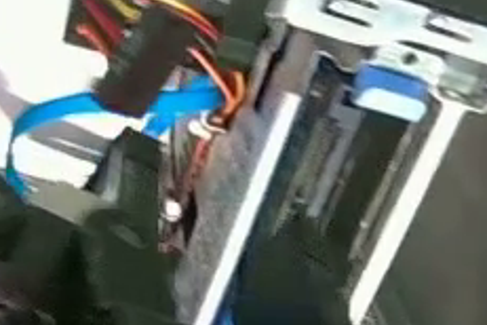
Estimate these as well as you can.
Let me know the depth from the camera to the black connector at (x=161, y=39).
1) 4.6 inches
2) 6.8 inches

2)

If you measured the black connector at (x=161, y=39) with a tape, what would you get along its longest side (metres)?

0.024 metres

